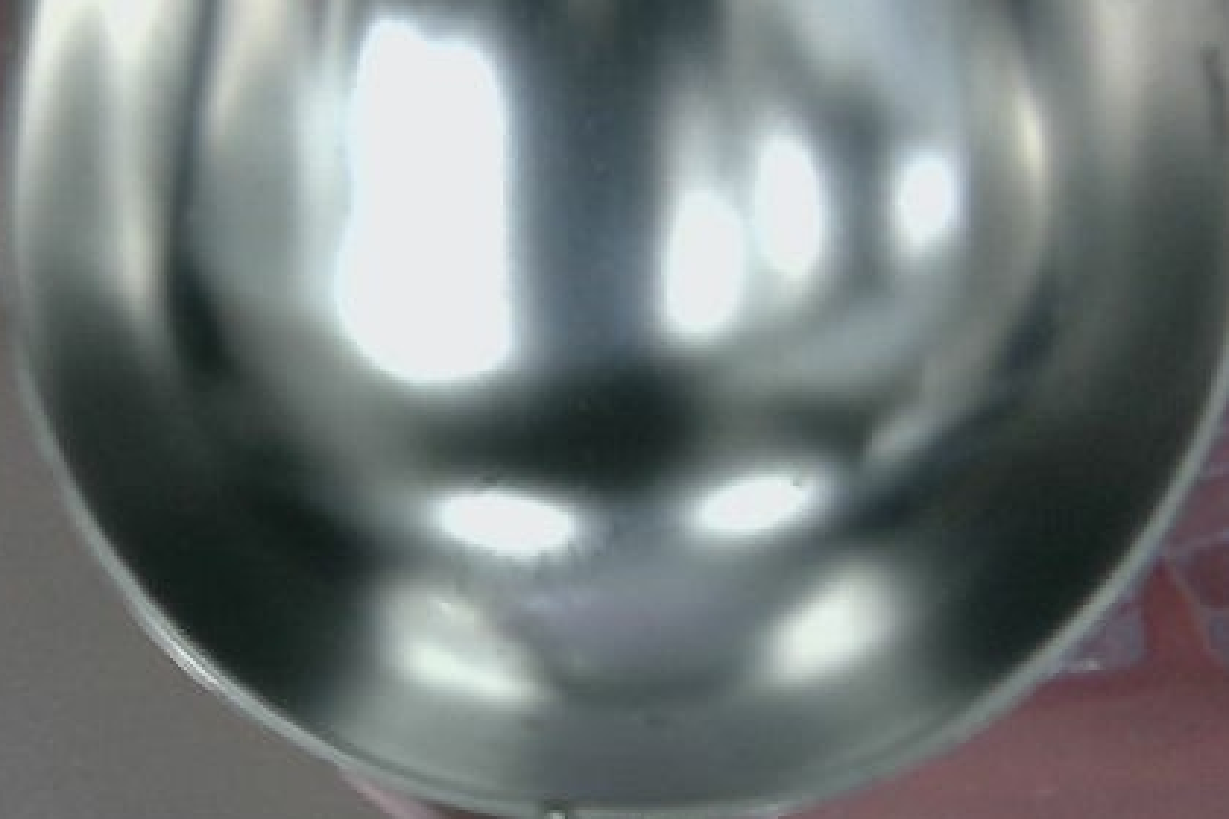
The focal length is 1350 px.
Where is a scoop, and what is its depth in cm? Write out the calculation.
Position in the image: (633, 273)
Edges: (77, 508), (1169, 508)
Apparent size = 1169 - 77 = 1092 px
True size ≈ 8.2 cm
Depth = focal length * true size / apparent size = 1350 * 8.2 / 1092 = 10.1 cm
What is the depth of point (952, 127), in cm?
11.0
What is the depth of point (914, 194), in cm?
11.0
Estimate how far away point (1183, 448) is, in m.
0.100
